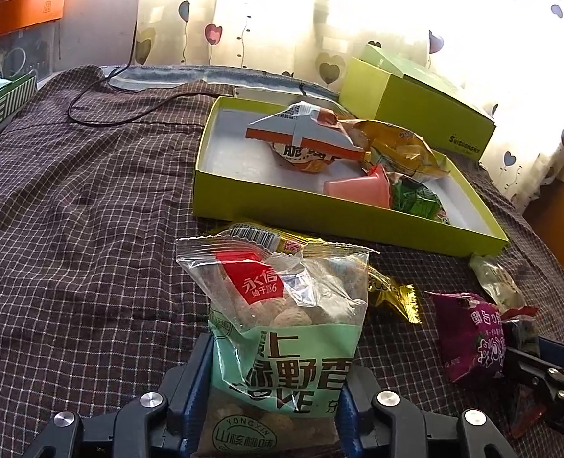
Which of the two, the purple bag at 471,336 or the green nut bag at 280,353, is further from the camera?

the purple bag

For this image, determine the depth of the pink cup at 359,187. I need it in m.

0.202m

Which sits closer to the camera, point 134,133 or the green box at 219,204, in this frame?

the green box at 219,204

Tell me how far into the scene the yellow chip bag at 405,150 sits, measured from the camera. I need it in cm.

26.0cm

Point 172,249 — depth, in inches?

6.6in

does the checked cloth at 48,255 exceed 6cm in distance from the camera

yes

